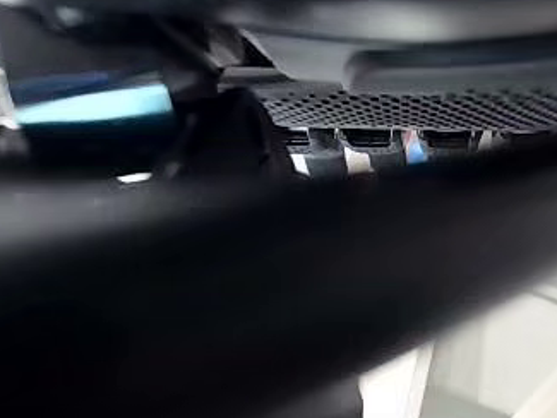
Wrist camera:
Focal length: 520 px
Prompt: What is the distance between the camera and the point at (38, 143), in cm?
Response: I'd estimate 5.7 centimetres.

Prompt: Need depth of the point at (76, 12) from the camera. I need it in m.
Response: 0.055 metres or so.

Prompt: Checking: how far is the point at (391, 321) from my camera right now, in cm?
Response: That's 4.5 centimetres.

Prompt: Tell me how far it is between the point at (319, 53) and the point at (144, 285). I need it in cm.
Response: 3.3 centimetres or so.

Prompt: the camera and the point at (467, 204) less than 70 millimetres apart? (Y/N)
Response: Y.

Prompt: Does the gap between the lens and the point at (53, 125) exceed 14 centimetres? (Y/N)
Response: N.

